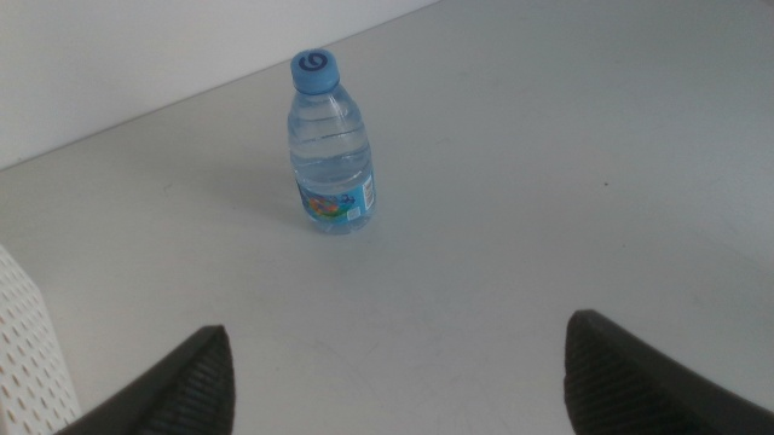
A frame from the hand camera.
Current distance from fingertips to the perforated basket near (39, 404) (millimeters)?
331
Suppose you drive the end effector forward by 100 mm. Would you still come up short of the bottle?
yep
